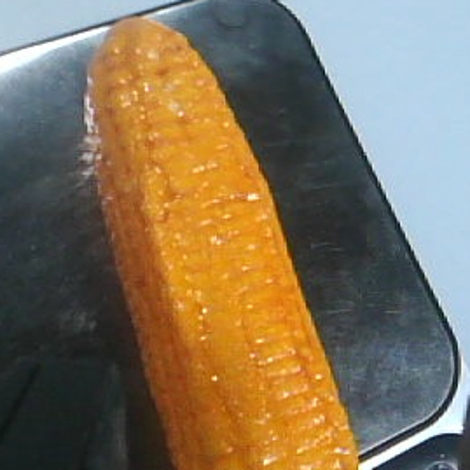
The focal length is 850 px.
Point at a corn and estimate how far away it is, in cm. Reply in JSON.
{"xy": [259, 439], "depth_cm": 18.3}
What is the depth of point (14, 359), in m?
0.21
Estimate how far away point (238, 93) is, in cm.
24.7
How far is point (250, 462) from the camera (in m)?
0.18
